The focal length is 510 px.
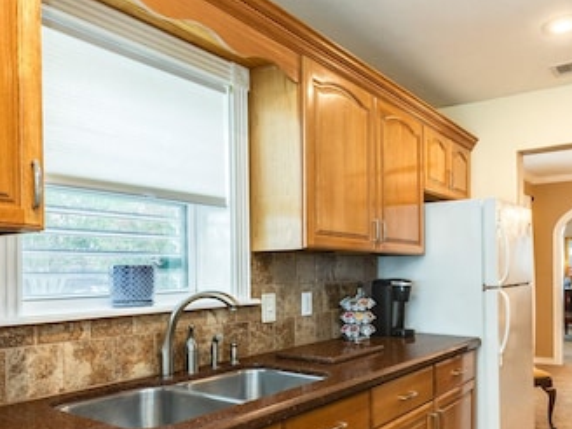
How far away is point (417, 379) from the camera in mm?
2060

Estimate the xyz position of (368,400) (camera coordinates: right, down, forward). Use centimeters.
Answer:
(30, 67, 176)

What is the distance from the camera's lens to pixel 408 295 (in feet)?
9.14

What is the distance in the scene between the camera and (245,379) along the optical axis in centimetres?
197

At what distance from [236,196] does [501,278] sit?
149cm

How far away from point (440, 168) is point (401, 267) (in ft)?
2.29

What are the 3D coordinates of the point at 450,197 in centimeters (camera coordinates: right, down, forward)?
(111, -11, 329)

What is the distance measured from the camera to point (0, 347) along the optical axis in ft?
5.08

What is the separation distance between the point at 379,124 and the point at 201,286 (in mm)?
1205

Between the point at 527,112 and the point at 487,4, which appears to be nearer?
the point at 487,4

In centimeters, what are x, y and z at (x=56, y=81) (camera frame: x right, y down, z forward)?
(-70, -41, 181)

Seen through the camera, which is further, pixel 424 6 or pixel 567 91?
pixel 567 91

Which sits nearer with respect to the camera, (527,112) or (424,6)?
(424,6)

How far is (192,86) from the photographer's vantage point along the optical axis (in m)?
2.24

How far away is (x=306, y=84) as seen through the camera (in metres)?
2.24

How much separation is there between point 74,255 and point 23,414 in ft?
1.93

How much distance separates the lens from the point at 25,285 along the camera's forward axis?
171cm

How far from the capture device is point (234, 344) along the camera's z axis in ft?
7.12

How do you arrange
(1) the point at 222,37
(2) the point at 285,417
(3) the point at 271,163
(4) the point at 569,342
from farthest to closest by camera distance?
1. (4) the point at 569,342
2. (3) the point at 271,163
3. (1) the point at 222,37
4. (2) the point at 285,417

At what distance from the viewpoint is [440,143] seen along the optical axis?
3197 mm

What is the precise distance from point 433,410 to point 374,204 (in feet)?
3.39

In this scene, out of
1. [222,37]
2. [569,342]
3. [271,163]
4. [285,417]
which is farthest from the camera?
[569,342]

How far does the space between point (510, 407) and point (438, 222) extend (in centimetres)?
115
